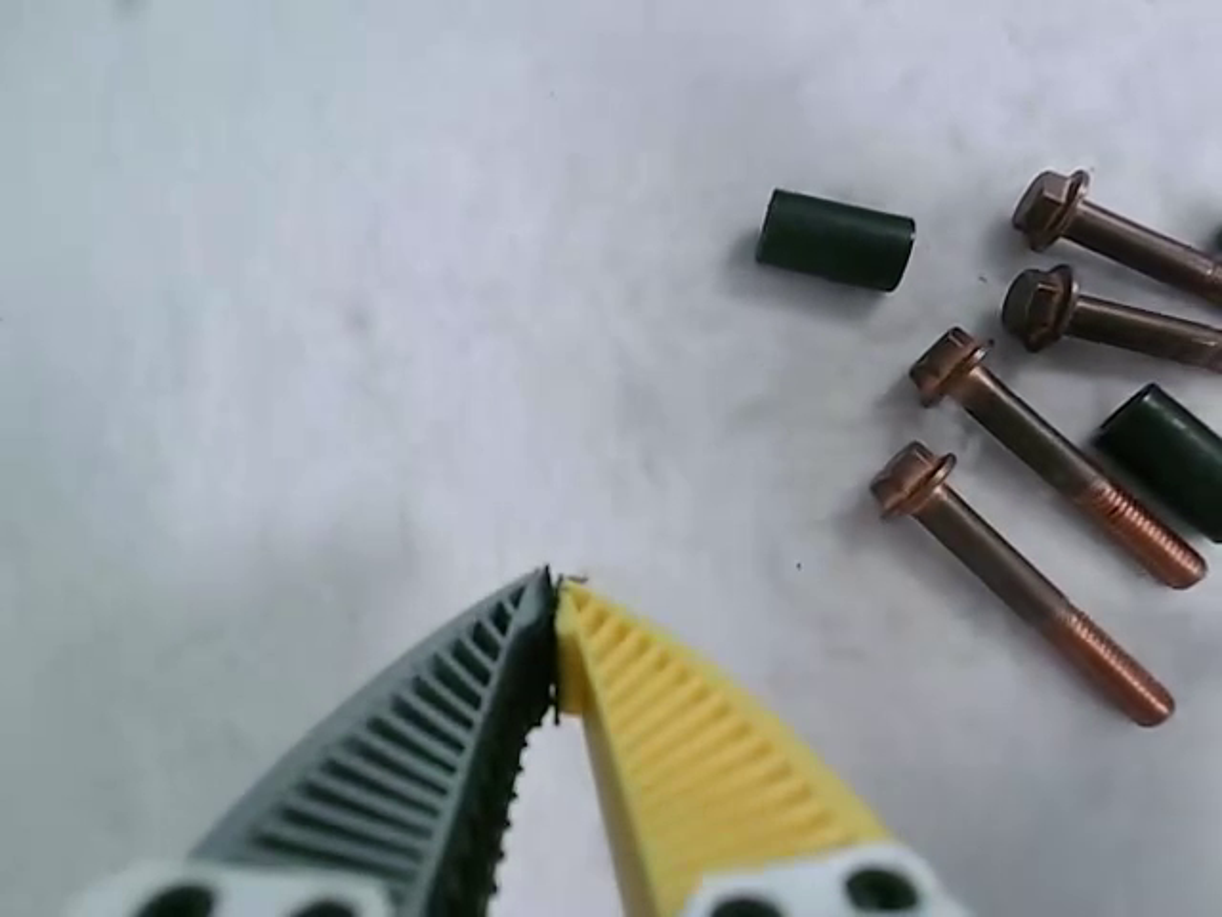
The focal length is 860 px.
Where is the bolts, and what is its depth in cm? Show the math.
Location: (1012, 566)
Edge pixels: (890, 460), (1171, 695)
Apparent span = sqrt((1171 - 890)^2 + (695 - 460)^2) = 366 px
Physical span: about 6.8 cm
Depth = focal length * physical span / apparent span = 860 * 6.8 / 366 = 16.0 cm
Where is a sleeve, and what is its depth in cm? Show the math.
Location: (837, 239)
Edge pixels: (763, 225), (908, 258)
Apparent span = sqrt((908 - 763)^2 + (258 - 225)^2) = 149 px
Physical span: about 3.1 cm
Depth = focal length * physical span / apparent span = 860 * 3.1 / 149 = 17.9 cm
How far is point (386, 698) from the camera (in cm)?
10.2
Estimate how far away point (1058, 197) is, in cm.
18.7
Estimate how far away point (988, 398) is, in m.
0.177
